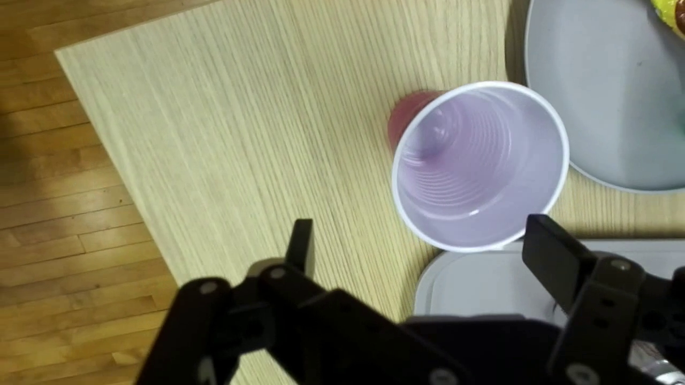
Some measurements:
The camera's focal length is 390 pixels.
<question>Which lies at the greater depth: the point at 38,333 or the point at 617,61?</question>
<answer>the point at 38,333</answer>
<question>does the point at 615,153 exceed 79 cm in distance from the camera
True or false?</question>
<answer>false</answer>
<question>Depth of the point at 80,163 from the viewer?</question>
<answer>109 cm</answer>
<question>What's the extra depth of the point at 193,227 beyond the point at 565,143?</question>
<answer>14 cm</answer>
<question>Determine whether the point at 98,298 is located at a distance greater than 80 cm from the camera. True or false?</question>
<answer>true</answer>
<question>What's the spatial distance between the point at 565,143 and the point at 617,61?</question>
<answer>16 cm</answer>
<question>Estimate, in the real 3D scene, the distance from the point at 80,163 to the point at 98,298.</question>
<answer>45 cm</answer>
